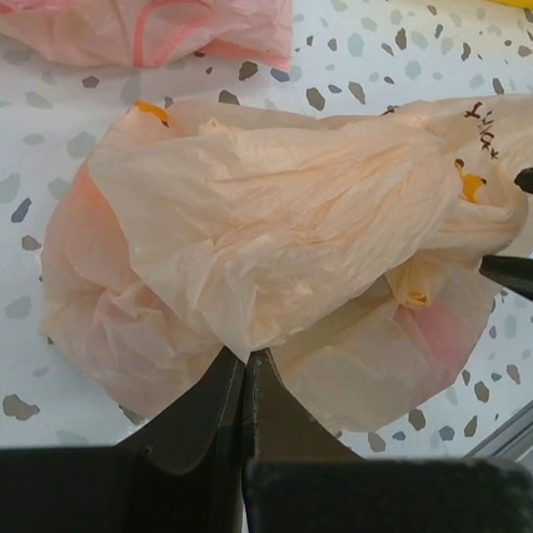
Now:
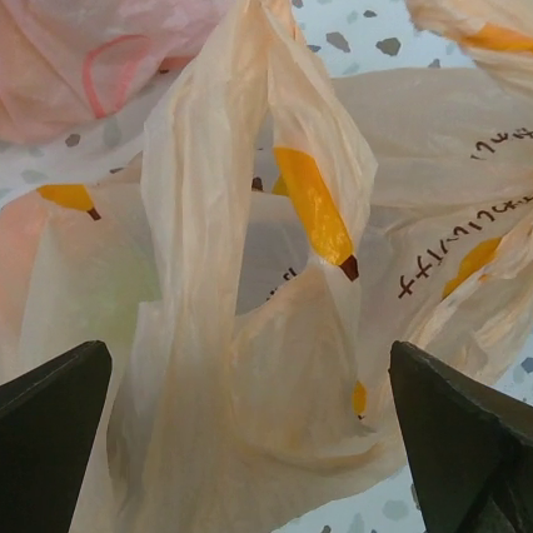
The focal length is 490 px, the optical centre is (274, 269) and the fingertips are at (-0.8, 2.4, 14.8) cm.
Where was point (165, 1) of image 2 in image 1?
out of view
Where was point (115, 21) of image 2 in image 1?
out of view
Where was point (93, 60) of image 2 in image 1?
[154, 9]
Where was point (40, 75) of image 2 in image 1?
[98, 1]
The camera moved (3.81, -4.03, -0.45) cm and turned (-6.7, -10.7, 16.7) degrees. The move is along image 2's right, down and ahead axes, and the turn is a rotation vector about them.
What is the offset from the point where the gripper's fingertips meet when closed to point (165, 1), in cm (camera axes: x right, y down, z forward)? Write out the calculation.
Same point in image 1: out of view, so can't triangulate
Depth ≈ 24.8 cm
Right of the camera ≈ -5.6 cm
Down from the camera ≈ -13.7 cm
Offset = (right, down, depth) - fingertips = (-5.6, -13.7, 24.8) - (-0.8, 2.4, 14.8) = (-4.8, -16.1, 10.0) cm
Is that point where the fingertips would close? no
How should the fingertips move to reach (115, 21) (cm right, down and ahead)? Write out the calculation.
Same point in image 1: out of view, so can't triangulate
Depth ≈ 24.7 cm
Right of the camera = (x - centre x) * depth / focal length = (115 - 274) * 24.7 / 490 = -8.0 cm
Down from the camera = (y - centre y) * depth / focal length = (21 - 269) * 24.7 / 490 = -12.5 cm
Offset = (right, down, depth) - fingertips = (-8.0, -12.5, 24.7) - (-0.8, 2.4, 14.8) = (-7.2, -14.9, 9.9) cm
Is that point where the fingertips would close? no
